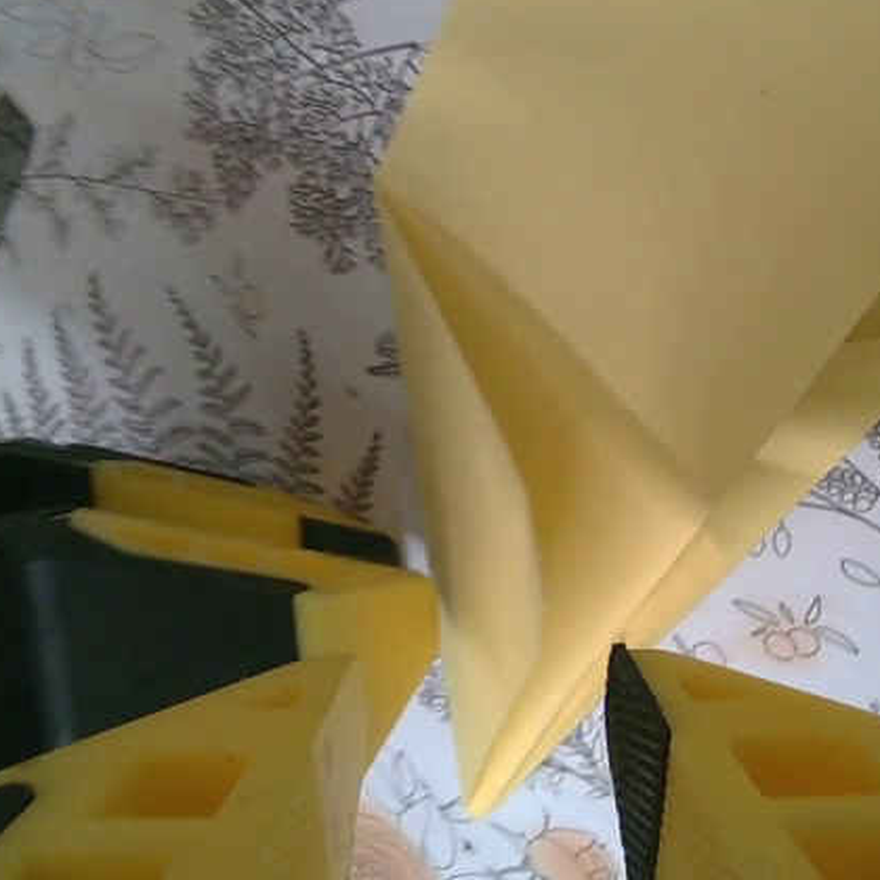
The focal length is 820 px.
- gripper lateral delta to the pale-yellow paper sheet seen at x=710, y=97: 35 mm to the right
- vertical aim offset for the pale-yellow paper sheet, gripper frame: 57 mm up
- forward distance from the fingertips along the tool axis to the pale-yellow paper sheet: 62 mm
